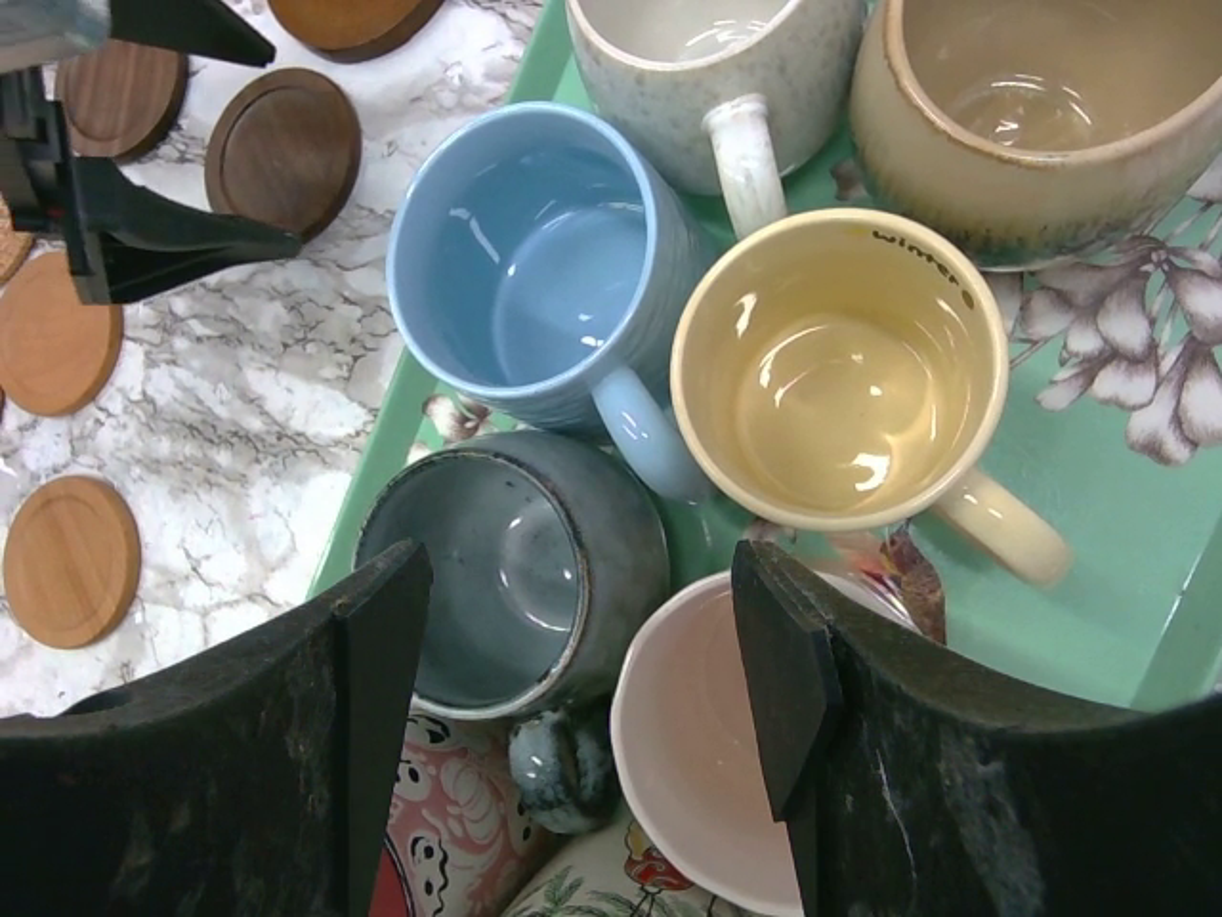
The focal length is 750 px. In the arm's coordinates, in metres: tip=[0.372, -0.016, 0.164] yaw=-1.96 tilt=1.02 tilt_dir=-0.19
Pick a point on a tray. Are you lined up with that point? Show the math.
Tray: at (1127, 631)
Going straight down, the gripper lands at: (709, 547)
Gap right in the picture ≈ 0.139 m
Gap up in the picture ≈ -0.028 m
Picture right, in the arm's axes = (cos(yaw), sin(yaw)) = (cos(-1.96), sin(-1.96)) = (-0.379, -0.925)
Picture up, in the arm's axes = (-sin(yaw), cos(yaw)) = (0.925, -0.379)
Move = gap right × picture right + gap up × picture up = 0.139 × (-0.379, -0.925) + (-0.028) × (0.925, -0.379) = (-0.079, -0.118) m
Target = tip + move = (0.372, -0.016) + (-0.079, -0.118) = (0.293, -0.134) m
Length of the move = √((-0.079)² + (-0.118)²) = 0.142 m
Lined up (within 0.02 m)? 0.142 ≥ 0.02, so no
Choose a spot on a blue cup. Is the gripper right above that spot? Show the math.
Blue cup: at (545, 262)
Going straight down, the gripper lands at: (709, 547)
Gap right in the picture ≈ -0.062 m
Gap up in the picture ≈ 0.115 m
Picture right, in the arm's axes = (cos(yaw), sin(yaw)) = (cos(-1.96), sin(-1.96)) = (-0.379, -0.925)
Picture up, in the arm's axes = (-sin(yaw), cos(yaw)) = (0.925, -0.379)
Move = gap right × picture right + gap up × picture up = -0.062 × (-0.379, -0.925) + 0.115 × (0.925, -0.379) = (0.130, 0.014) m
Target = tip + move = (0.372, -0.016) + (0.130, 0.014) = (0.502, -0.002) m
Length of the move = √(0.130² + 0.014²) = 0.131 m
Lined up (within 0.02 m)? 0.131 ≥ 0.02, so no
